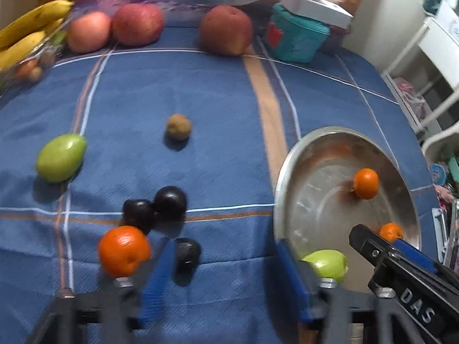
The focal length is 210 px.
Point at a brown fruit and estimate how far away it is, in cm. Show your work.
Position in the image: (178, 126)
Edges: (166, 123), (191, 131)
Apparent span = √((191 − 166)² + (131 − 123)²) = 26 px
Real span ≈ 2.4 cm
Depth = focal length × real span / apparent span = 210 × 2.4 / 26 = 19.4 cm
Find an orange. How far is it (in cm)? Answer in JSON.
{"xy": [124, 255], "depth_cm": 12.2}
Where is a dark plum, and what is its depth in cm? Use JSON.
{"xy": [187, 253], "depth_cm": 14.4}
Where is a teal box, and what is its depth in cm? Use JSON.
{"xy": [298, 34], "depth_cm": 23.5}
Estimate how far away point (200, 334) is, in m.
0.136
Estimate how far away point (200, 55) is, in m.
0.248
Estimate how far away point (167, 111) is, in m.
0.202
